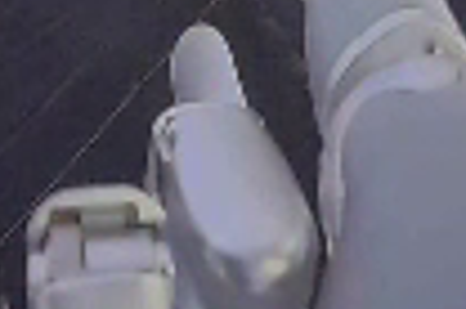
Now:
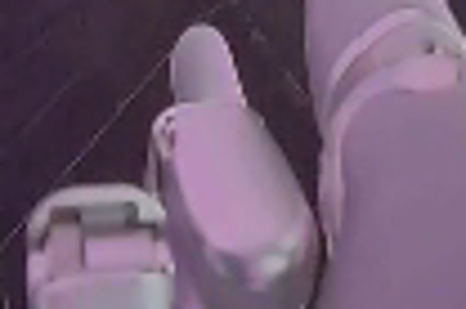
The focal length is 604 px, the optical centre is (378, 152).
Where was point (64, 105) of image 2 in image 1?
[79, 87]
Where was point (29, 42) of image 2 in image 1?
[44, 25]
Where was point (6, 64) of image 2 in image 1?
[22, 47]
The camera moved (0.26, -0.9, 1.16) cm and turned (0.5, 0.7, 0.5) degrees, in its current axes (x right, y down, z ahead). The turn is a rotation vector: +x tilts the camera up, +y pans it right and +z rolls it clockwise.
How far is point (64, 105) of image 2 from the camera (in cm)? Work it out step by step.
Match in image 1: (79, 87)
Lens distortion: too large to triangulate
Estimated depth ≈ 72.8 cm
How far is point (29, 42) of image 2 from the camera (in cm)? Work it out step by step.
Match in image 1: (44, 25)
Lens distortion: too large to triangulate
Estimated depth ≈ 69.2 cm
